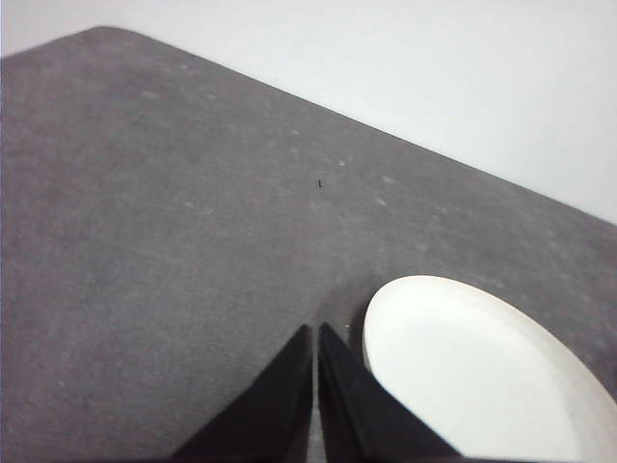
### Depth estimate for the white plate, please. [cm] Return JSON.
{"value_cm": 32.8}

